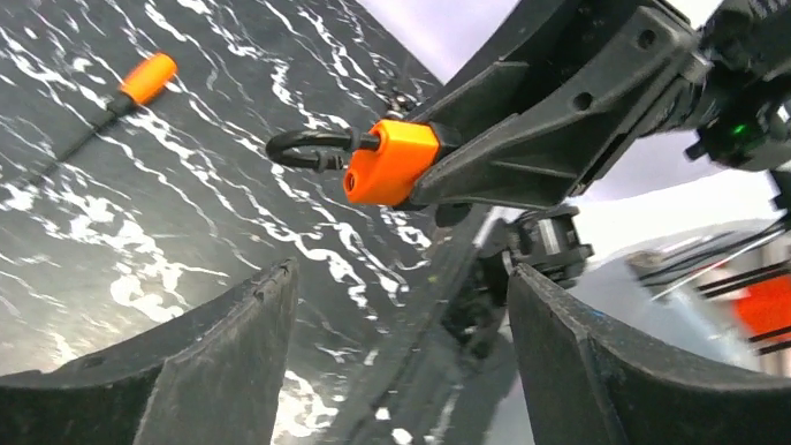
[request] does the orange-handled screwdriver near 145,78 fall within 19 centimetres of gripper tips
1) Yes 2) No
[reply] 2)
[request] What's the straight-line gap from fingertip to the padlock near 389,159?
1) 11.4 centimetres 2) 7.0 centimetres
[reply] 2)
